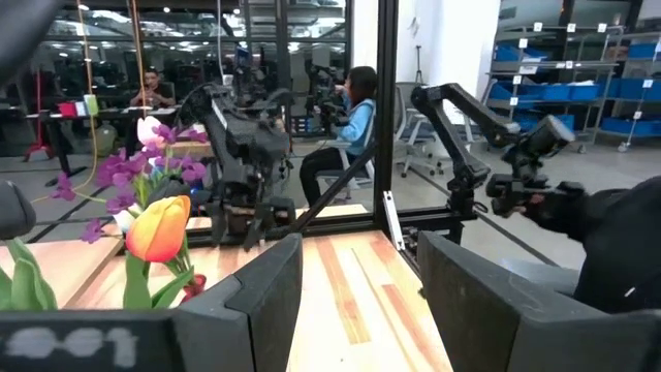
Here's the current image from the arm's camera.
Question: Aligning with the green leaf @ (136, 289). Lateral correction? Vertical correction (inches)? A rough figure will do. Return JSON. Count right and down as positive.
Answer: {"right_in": -6, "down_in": 4}

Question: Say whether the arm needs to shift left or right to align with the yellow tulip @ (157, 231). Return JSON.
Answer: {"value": "left"}

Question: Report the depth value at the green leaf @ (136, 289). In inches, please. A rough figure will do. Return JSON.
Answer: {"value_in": 9}

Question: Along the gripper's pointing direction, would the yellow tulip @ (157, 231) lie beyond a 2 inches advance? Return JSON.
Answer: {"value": true}

